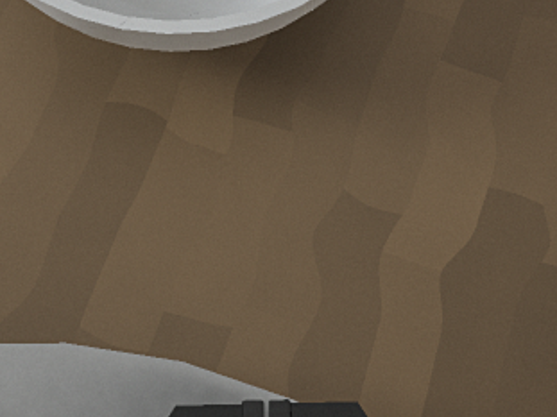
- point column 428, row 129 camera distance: 249 mm.
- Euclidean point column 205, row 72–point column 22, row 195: 52 mm.
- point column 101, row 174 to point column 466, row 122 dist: 87 mm.
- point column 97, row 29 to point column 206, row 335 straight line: 69 mm.
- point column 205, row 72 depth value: 250 mm.
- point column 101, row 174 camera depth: 239 mm.
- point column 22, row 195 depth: 236 mm.
